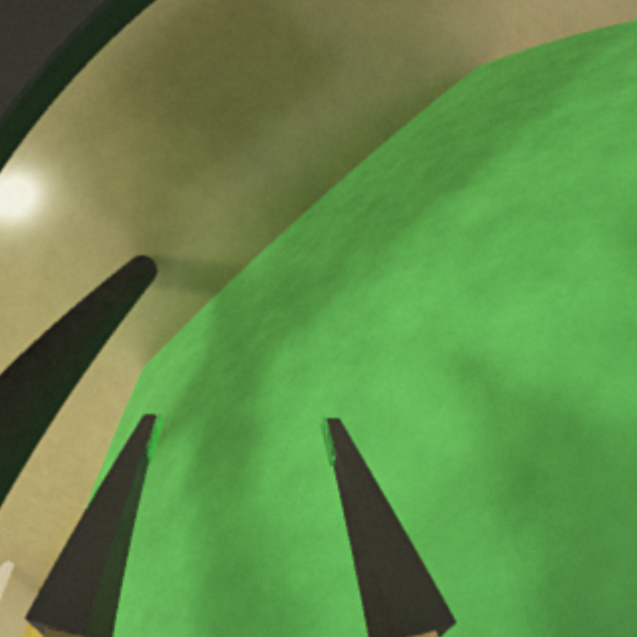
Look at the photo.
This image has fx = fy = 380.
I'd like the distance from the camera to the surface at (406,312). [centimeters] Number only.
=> 34.9
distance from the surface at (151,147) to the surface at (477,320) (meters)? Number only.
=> 0.932
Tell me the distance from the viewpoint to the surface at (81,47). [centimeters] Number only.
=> 10.6
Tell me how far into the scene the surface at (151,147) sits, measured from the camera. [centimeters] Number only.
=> 86.7
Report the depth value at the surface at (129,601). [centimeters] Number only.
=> 27.0
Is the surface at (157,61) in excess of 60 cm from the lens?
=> yes
